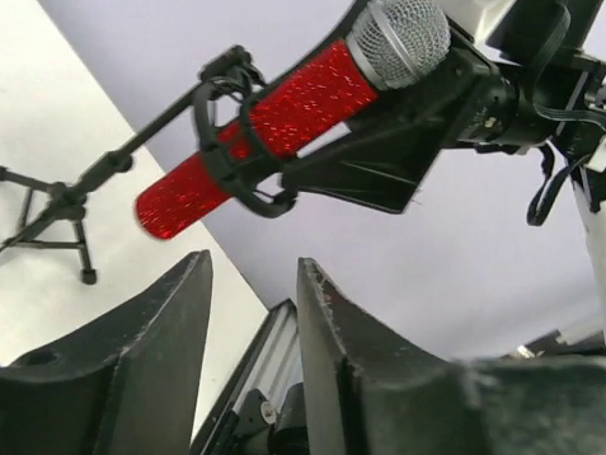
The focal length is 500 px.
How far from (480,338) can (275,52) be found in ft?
1.786

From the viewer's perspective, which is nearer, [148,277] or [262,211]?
[262,211]

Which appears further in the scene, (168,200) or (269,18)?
(269,18)

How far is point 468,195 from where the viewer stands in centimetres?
73.3

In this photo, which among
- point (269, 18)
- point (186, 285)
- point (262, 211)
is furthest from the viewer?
point (269, 18)

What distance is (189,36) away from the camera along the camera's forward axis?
28.14 inches

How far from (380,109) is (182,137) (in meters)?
0.549

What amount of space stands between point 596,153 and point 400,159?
5.40 inches

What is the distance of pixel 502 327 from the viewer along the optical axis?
31.60 inches

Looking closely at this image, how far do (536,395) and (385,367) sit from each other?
0.039 meters

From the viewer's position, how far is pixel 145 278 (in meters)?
0.612

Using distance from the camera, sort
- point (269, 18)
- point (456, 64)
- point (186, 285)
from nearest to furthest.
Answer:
point (186, 285) → point (456, 64) → point (269, 18)

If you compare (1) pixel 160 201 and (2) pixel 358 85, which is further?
(1) pixel 160 201

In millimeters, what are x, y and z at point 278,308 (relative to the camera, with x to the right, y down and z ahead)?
(-42, 135, 847)

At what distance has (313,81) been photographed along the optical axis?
0.888 ft

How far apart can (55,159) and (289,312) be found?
446 millimetres

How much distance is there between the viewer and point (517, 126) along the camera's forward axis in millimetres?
316

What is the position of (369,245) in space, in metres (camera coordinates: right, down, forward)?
(0.102, 0.028, 0.791)

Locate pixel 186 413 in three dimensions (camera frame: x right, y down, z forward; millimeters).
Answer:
(-26, 41, 109)

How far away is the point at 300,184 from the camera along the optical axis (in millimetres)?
285

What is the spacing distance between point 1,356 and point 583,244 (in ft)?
2.418

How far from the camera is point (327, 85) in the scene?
0.885 ft

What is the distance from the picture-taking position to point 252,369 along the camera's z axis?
697 millimetres
